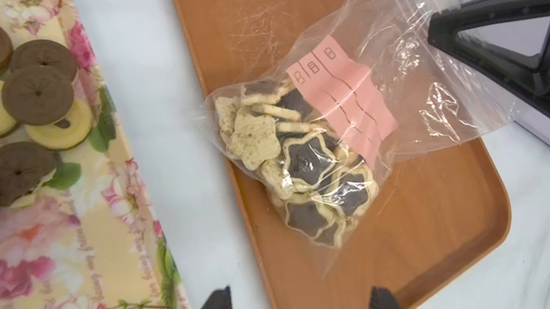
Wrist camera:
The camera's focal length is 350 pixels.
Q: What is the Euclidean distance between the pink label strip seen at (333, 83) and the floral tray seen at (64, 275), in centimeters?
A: 16 cm
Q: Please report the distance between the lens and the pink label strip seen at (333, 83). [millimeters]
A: 194 mm
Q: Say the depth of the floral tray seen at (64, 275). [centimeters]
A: 17 cm
